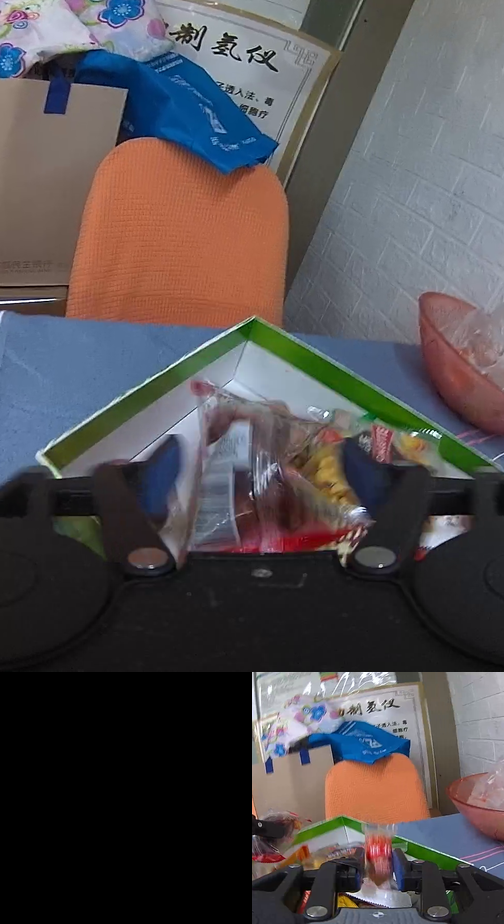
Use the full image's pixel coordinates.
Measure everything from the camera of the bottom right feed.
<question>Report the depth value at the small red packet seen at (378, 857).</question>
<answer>12.8 cm</answer>
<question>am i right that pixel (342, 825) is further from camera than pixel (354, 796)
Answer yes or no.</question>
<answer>no</answer>
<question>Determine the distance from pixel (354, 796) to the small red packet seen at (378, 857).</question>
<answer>58.3 cm</answer>
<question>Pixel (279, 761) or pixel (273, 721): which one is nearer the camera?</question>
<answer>pixel (279, 761)</answer>
